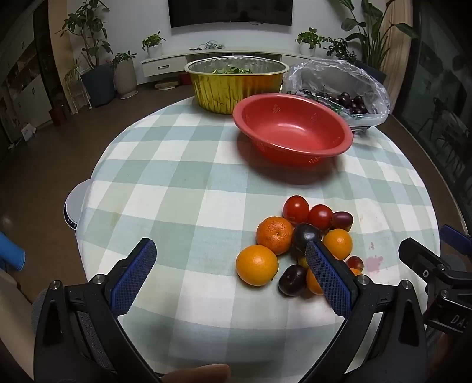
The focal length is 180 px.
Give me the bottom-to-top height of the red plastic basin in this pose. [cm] 5.7 centimeters
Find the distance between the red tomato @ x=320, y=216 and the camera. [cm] 18.1 centimeters
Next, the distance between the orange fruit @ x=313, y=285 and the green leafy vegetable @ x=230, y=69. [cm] 53.8 centimeters
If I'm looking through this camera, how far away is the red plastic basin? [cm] 32.6 centimeters
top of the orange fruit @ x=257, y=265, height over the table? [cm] 3.4 centimeters
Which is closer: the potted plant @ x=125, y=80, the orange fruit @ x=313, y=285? the orange fruit
